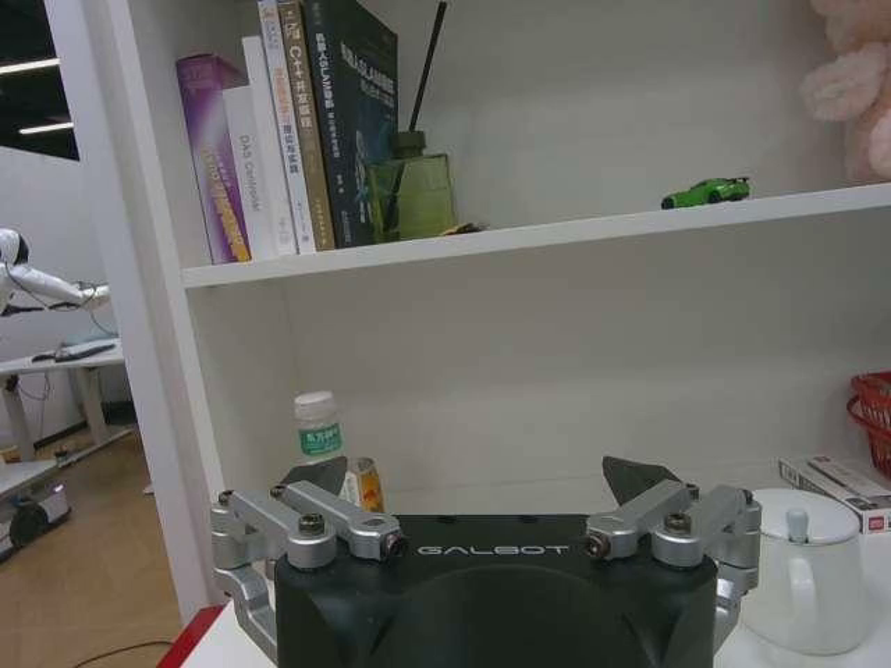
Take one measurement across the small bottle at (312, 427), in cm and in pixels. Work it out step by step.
Actual size ≈ 4.0 cm
Opposite edges: (298, 429), (338, 425)
Size in pixels = √((338 - 298)² + (429 - 425)²) = 40 px
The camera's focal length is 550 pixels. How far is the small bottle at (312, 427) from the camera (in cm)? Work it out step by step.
Distance = focal length × actual size / size in pixels = 550 × 4.0 / 40 = 55.0 cm
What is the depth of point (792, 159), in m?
0.661
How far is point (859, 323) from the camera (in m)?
0.691
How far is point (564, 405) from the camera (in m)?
0.746
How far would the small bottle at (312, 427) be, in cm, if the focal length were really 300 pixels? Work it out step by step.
Distance = focal length × actual size / size in pixels = 300 × 4.0 / 40 = 30.0 cm
